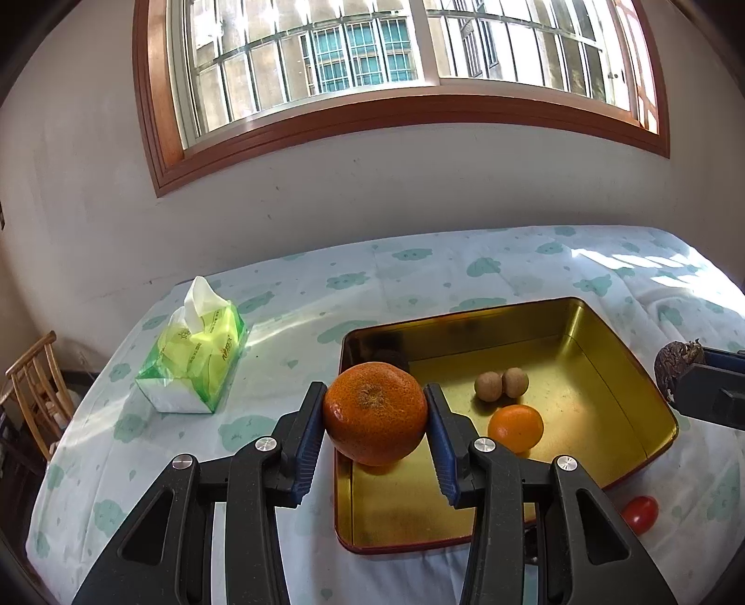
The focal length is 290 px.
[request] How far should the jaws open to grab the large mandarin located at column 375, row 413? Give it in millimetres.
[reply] 38 mm
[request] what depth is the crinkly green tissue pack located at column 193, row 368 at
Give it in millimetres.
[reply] 235 mm
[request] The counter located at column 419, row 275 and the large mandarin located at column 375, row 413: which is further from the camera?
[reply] the counter
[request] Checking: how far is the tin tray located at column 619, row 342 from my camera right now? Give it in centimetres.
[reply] 17.4 cm
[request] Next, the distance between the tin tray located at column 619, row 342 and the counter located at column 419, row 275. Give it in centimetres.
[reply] 28.6 cm
